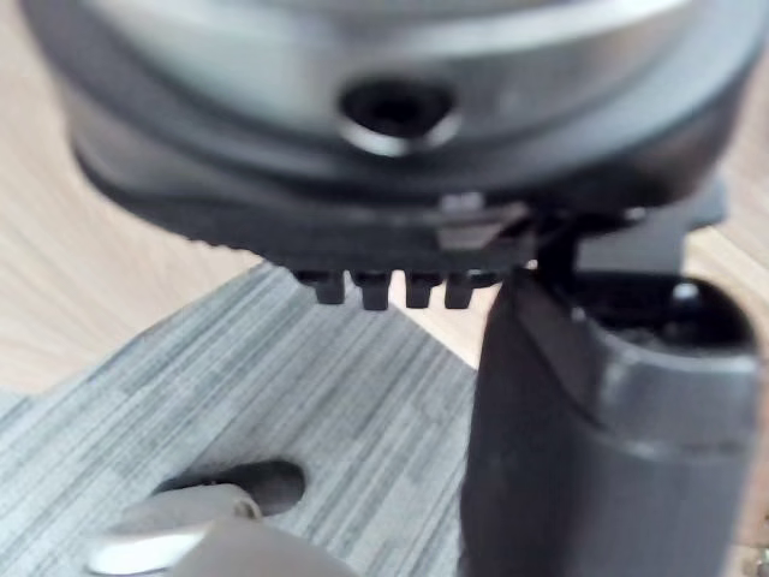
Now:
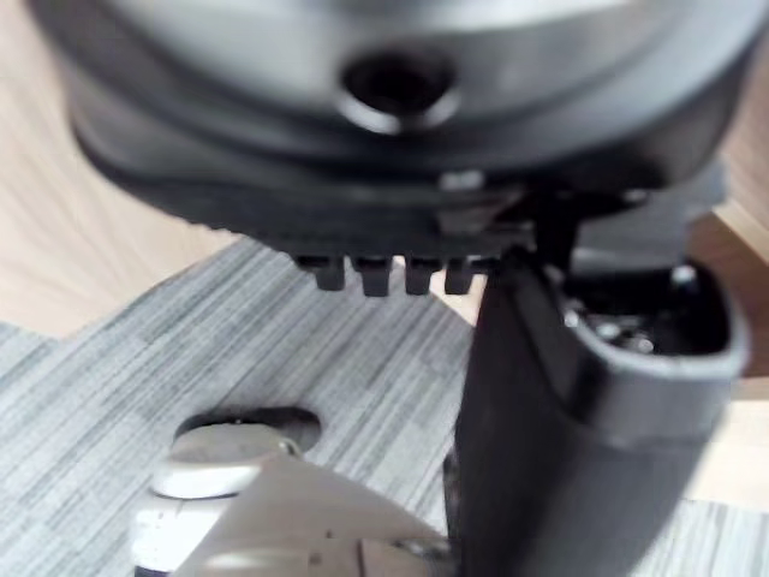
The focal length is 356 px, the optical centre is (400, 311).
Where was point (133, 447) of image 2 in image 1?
[108, 507]
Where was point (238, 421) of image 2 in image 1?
[212, 482]
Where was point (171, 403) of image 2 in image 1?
[148, 459]
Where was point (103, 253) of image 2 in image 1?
[71, 311]
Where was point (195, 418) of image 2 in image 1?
[168, 480]
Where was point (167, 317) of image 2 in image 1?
[148, 368]
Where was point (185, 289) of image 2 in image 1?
[168, 337]
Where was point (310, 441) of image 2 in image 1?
[292, 499]
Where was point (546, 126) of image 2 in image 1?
moved
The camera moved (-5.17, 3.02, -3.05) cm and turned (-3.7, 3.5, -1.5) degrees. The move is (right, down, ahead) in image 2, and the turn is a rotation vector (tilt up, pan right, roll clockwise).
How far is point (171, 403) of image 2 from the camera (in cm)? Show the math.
Same point in image 1: (148, 459)
Lens distortion: small
With the camera's turn undone = (148, 459) rotated by (3.7, -3.5, 1.5) degrees = (117, 432)
Parallax in x = 117 - 171 = -54 px
Pixels from centre = 117 - 400 = -283 px
Depth = (focal length * move right - pixels from centre * move ahead) / parallax = (356 * (-5.17) - (-283) * (-3.05)) / (-54) = (-1840.52 - 863.15) / (-54) = -2703.67 / (-54) = 50.1 cm
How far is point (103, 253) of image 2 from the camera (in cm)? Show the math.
Same point in image 1: (71, 311)
Lens distortion: small
With the camera's turn undone = (71, 311) rotated by (3.7, -3.5, 1.5) degrees = (28, 278)
Parallax in x = 28 - 103 = -75 px
Pixels from centre = 28 - 400 = -372 px
Depth = (focal length * move right - pixels from centre * move ahead) / parallax = (356 * (-5.17) - (-372) * (-3.05)) / (-75) = (-1840.52 - 1134.6) / (-75) = -2975.12 / (-75) = 39.7 cm
